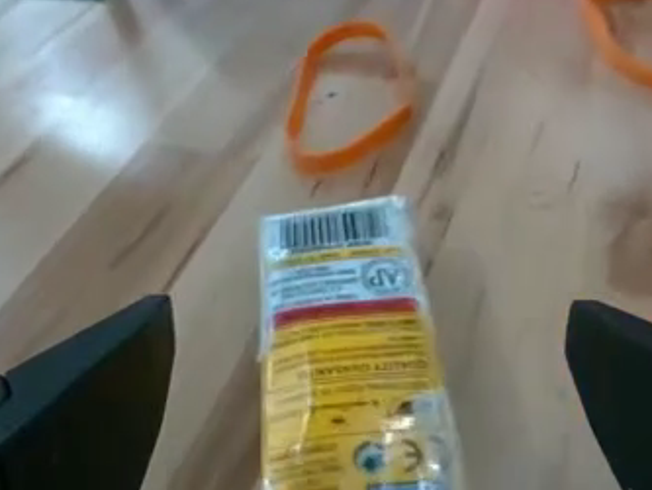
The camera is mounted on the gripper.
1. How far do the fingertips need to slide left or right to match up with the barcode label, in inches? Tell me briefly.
Just about 0.2 inches left.
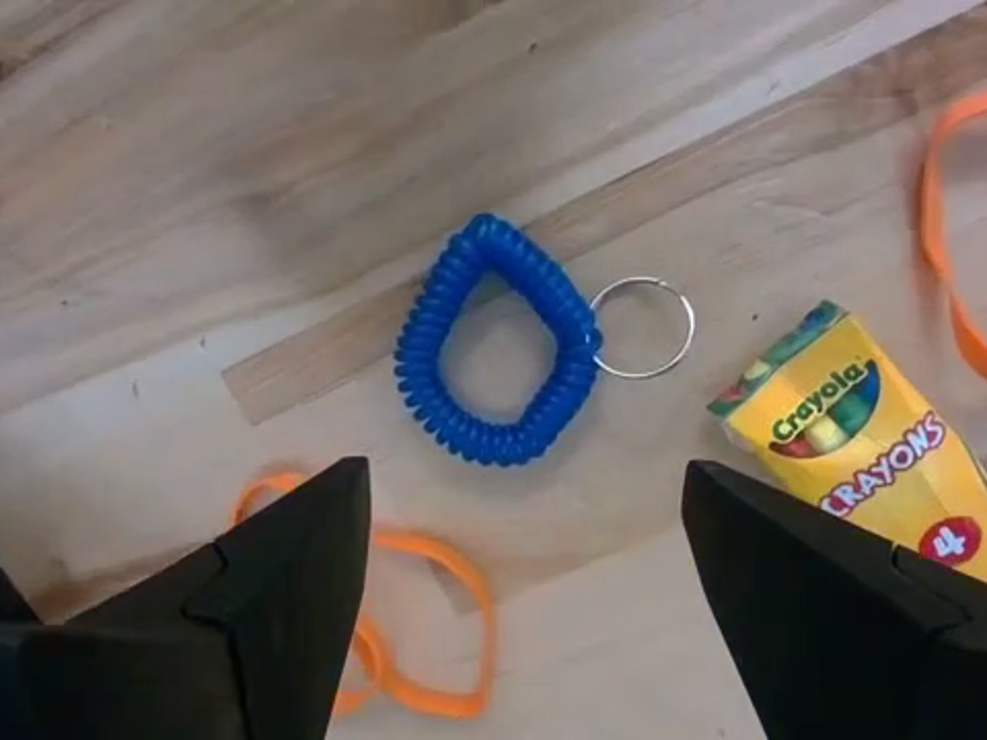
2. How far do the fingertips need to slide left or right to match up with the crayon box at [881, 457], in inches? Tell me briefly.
Just about 3.3 inches right.
